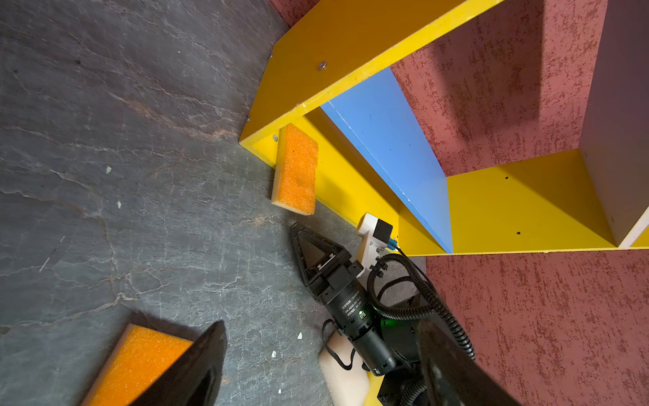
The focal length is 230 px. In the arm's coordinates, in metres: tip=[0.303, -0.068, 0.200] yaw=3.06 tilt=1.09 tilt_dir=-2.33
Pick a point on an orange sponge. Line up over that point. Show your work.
Orange sponge: pixel (147, 350)
Going straight down, the gripper lands at: (159, 303)
Offset right in the picture: about -0.008 m
Offset up in the picture: about -0.031 m
Picture right, in the arm's axes = (cos(yaw), sin(yaw)) = (cos(3.06), sin(3.06)) = (-0.997, 0.082)
Picture up, in the arm's axes = (-sin(yaw), cos(yaw)) = (-0.082, -0.997)
Move = offset right * picture right + offset up * picture up = -0.008 * (-0.997, 0.082) + (-0.031) * (-0.082, -0.997) = (0.011, 0.030) m
Target = tip + move = (0.303, -0.068) + (0.011, 0.030) = (0.314, -0.038) m
Length of the move = sqrt(0.011^2 + 0.030^2) = 0.032 m
Lined up before moving (within 0.02 m)? 0.032 >= 0.02, so no
